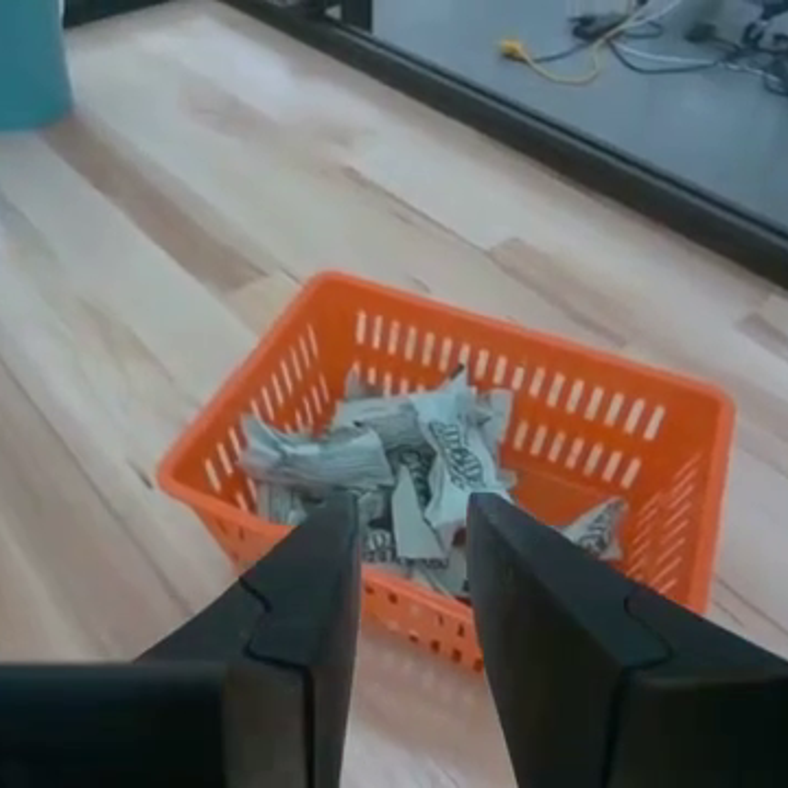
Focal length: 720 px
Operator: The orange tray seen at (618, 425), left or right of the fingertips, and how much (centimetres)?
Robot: Right by 8.6 centimetres
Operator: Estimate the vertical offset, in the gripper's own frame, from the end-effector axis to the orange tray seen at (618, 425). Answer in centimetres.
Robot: Down by 4.2 centimetres
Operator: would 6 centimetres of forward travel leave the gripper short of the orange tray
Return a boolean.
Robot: True
